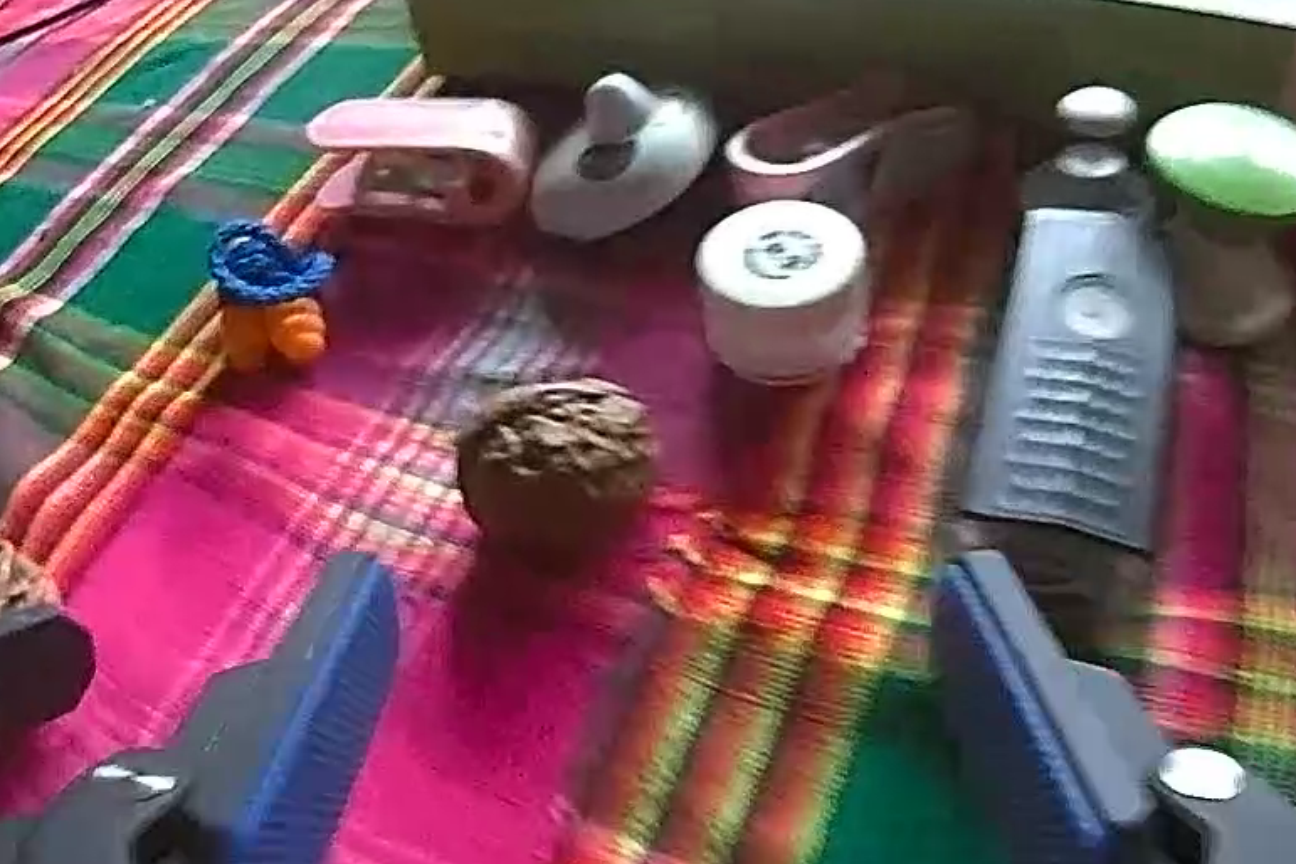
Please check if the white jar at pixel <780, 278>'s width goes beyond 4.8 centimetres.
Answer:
no
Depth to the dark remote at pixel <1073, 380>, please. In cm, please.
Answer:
I'd estimate 14 centimetres.
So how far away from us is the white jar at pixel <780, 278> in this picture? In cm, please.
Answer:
Depth: 16 centimetres.
